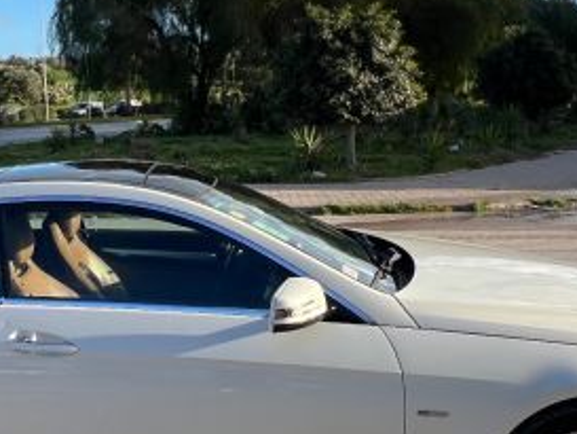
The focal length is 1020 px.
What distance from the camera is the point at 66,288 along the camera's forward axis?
144 inches

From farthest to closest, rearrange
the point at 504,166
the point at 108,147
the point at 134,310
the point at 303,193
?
the point at 108,147 → the point at 504,166 → the point at 303,193 → the point at 134,310

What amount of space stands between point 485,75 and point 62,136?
12.5 meters

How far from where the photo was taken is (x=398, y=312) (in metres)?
3.58

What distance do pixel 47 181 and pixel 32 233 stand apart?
0.24m

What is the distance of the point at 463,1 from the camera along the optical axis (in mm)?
32210

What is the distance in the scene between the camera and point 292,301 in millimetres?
3387

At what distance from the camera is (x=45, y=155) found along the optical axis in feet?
82.4

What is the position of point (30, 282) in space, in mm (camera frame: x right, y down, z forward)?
(-931, 238, 3632)

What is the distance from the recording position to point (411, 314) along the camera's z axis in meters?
3.58

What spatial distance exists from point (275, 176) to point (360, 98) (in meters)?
2.11

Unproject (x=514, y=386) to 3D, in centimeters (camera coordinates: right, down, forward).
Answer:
(73, 55, 350)

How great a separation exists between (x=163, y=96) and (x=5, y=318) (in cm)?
3161

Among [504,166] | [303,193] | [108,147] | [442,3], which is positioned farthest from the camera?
[442,3]

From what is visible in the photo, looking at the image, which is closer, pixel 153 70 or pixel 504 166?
pixel 504 166

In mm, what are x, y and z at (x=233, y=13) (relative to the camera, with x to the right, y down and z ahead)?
(-1743, -6472, 32246)

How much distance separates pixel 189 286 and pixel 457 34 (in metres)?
30.2

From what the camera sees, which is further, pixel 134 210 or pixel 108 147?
pixel 108 147

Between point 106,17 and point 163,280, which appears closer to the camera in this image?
point 163,280

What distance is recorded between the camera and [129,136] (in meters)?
32.4

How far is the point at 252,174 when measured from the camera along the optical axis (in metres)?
19.2

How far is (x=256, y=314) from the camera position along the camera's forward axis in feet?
11.6

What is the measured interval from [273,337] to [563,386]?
0.95m
